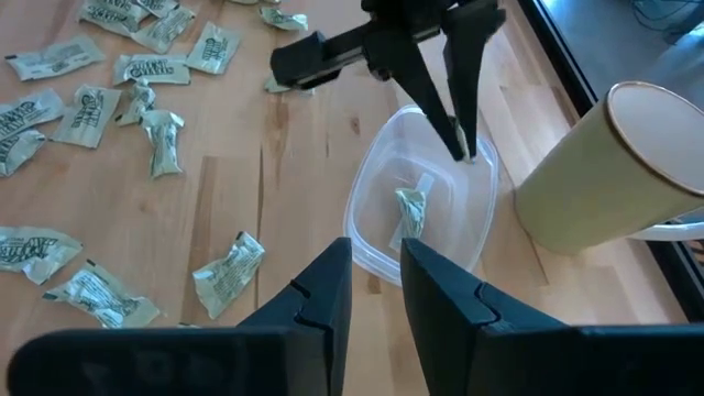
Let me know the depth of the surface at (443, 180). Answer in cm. 31.9
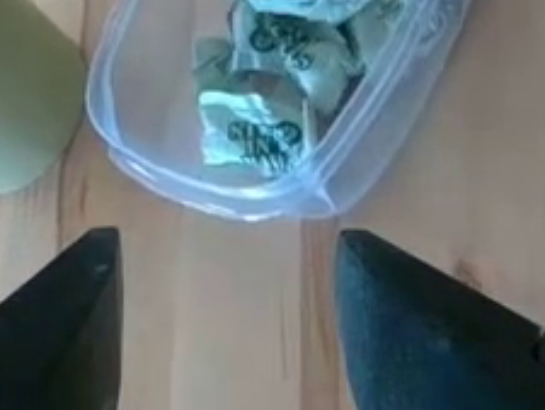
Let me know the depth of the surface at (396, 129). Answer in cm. 23.4
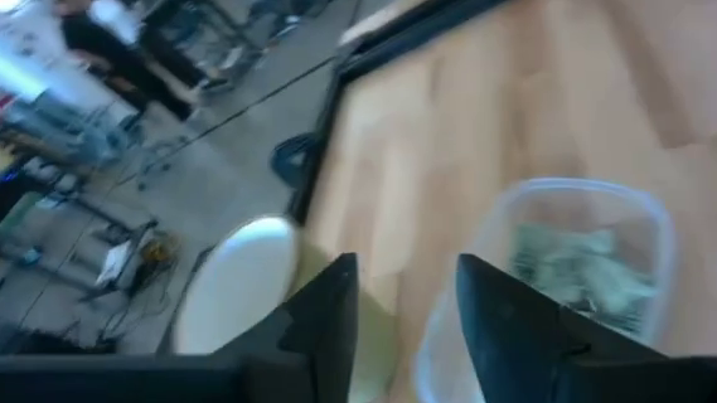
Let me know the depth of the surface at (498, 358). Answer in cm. 7.9
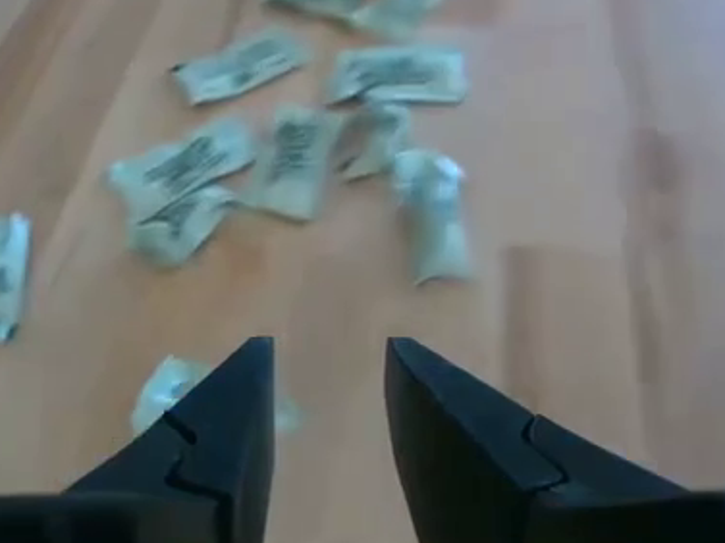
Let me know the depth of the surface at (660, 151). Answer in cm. 26.6
